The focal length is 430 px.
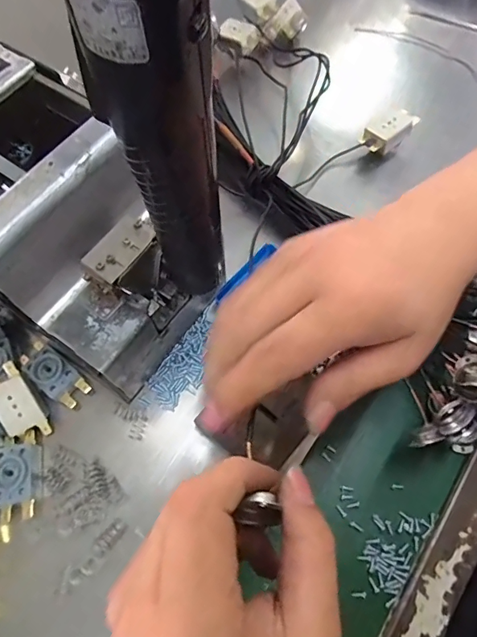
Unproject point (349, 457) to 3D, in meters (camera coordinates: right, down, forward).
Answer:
(0.085, 0.107, 0.331)

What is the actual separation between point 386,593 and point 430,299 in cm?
22.6

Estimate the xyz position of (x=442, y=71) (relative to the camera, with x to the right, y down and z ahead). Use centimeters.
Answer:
(23.2, -28.0, 48.7)

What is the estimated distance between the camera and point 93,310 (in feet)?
0.879

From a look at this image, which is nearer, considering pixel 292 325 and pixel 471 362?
pixel 292 325

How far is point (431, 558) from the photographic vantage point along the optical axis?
0.988 feet

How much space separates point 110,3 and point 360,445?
0.315 m

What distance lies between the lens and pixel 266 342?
0.576ft

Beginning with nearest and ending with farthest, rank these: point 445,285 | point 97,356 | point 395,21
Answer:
point 445,285, point 97,356, point 395,21

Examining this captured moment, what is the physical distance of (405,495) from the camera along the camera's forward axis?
319 millimetres

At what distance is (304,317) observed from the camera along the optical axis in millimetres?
175

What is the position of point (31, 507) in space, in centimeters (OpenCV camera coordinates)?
(-14.0, 12.7, 28.8)

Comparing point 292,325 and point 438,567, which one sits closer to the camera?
point 292,325

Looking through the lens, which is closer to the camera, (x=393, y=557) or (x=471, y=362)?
(x=471, y=362)

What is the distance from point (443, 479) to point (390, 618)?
102 millimetres

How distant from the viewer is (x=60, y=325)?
10.41 inches

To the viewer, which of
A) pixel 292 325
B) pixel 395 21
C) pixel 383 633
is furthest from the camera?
pixel 395 21

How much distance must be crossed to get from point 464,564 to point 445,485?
2.02 inches

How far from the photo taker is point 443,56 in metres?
0.478

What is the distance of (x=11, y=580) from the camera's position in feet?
0.940

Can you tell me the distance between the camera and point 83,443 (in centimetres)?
31.2

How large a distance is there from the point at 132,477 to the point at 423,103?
53.2 cm

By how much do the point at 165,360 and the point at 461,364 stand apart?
8.13 inches
